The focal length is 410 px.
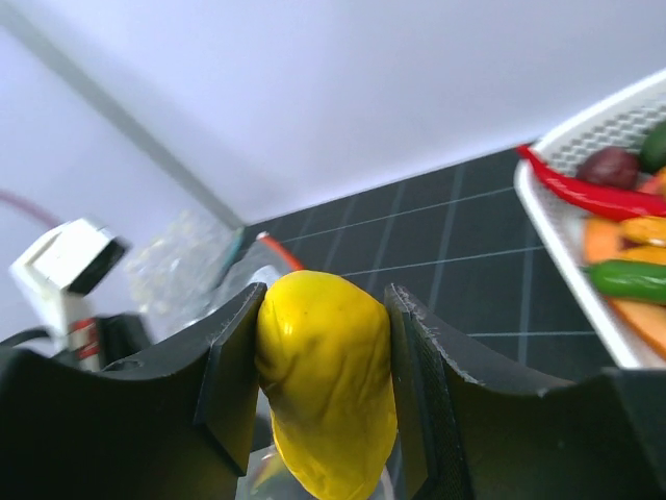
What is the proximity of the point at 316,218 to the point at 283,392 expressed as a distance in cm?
68.5

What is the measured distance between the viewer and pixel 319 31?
566mm

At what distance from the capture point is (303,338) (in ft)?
0.35

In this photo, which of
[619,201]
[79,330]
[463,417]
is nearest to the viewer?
[463,417]

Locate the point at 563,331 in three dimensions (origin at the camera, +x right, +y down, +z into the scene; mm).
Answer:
(213, 76, 376)

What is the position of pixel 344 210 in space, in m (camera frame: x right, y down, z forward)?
(0.019, -0.070, 0.744)

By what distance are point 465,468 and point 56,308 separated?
224 millimetres

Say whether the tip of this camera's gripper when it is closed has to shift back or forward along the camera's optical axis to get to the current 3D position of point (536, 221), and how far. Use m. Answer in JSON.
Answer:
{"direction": "forward", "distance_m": 0.213}

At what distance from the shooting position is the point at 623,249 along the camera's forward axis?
13.75 inches

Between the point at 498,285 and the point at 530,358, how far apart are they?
0.09m

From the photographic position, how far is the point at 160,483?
0.06 metres

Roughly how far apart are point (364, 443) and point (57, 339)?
183mm

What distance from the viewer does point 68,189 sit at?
73.6 cm

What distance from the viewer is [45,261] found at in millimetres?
224

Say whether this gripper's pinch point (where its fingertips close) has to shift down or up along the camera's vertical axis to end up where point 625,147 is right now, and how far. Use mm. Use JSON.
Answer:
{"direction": "up", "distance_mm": 122}

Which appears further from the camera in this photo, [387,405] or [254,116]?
[254,116]

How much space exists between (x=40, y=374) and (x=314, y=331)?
0.244 feet

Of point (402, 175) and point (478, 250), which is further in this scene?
point (402, 175)

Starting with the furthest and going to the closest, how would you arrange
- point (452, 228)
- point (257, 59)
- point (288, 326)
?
point (257, 59) → point (452, 228) → point (288, 326)

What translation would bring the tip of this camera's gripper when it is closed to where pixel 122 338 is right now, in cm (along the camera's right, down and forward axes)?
(-11.7, 3.2, 7.9)

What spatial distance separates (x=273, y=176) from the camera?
0.83 meters

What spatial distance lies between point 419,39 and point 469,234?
265 millimetres

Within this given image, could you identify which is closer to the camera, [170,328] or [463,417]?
[463,417]

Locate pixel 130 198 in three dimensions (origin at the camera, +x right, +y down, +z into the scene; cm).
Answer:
(-41.3, -10.3, 81.9)

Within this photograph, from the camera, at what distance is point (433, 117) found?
2.013 feet

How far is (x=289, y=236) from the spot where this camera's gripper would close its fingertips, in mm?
666

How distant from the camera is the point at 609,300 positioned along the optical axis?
327mm
